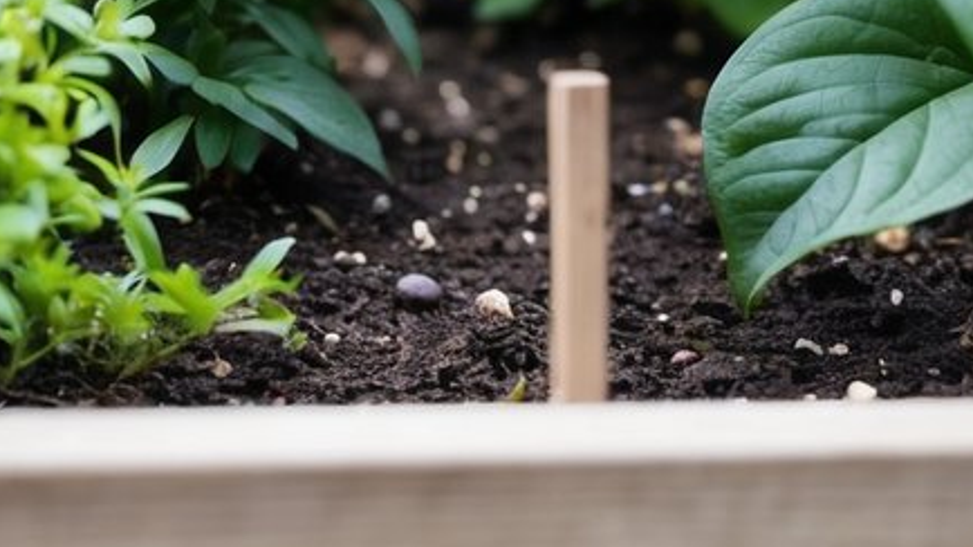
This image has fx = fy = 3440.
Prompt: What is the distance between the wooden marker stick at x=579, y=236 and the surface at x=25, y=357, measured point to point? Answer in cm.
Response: 16.2 centimeters

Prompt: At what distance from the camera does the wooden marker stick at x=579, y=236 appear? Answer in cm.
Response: 87.1 centimeters

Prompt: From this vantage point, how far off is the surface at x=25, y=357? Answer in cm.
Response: 93.5 centimeters

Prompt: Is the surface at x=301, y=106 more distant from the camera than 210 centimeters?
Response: No

